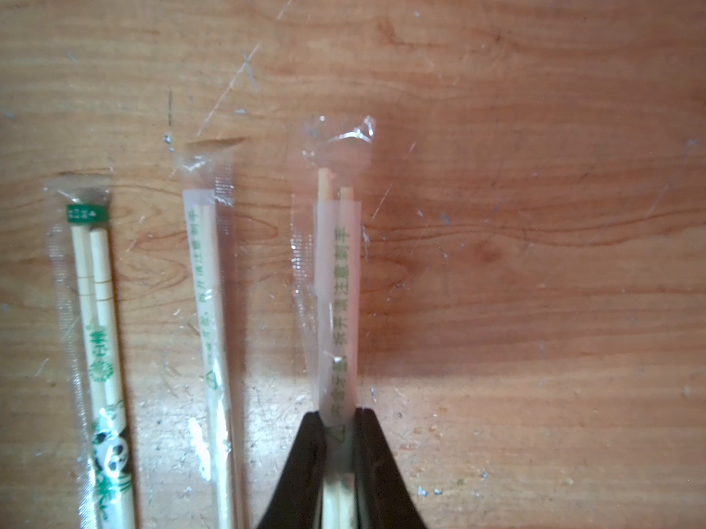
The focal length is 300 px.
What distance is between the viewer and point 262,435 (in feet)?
0.397

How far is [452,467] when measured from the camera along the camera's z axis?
0.127 m

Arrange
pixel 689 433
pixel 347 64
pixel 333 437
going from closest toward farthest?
pixel 333 437 → pixel 347 64 → pixel 689 433

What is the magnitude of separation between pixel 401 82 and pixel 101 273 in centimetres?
12.9

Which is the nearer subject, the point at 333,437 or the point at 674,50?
the point at 333,437

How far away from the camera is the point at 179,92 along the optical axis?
0.103m

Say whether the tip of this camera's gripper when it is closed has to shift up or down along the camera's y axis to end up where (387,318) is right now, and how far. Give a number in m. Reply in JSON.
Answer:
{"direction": "up", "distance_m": 0.029}

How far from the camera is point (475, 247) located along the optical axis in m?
0.116

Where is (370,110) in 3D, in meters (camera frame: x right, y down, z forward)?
(0.006, -0.053, 0.108)

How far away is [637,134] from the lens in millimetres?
114

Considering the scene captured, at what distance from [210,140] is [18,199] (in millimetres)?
76

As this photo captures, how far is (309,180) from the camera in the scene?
0.110m

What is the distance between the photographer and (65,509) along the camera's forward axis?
12.0 cm

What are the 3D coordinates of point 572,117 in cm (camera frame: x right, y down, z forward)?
(8.0, -5.1, 11.2)

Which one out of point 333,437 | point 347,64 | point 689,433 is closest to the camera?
point 333,437

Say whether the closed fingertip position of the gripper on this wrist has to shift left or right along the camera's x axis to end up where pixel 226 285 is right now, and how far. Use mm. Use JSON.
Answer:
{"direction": "left", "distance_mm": 45}

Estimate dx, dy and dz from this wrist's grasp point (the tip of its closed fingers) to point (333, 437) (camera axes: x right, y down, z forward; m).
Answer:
(-0.001, -0.005, -0.015)

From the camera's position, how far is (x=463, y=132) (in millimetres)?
110

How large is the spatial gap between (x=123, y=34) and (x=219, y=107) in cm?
4.0

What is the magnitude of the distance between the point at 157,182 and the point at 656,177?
18.7 centimetres

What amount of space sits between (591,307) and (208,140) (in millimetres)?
159

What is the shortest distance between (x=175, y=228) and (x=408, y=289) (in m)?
0.092

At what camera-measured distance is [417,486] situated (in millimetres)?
127

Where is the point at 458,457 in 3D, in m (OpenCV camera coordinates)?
(0.044, 0.075, 0.127)

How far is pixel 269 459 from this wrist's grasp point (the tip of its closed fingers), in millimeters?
48
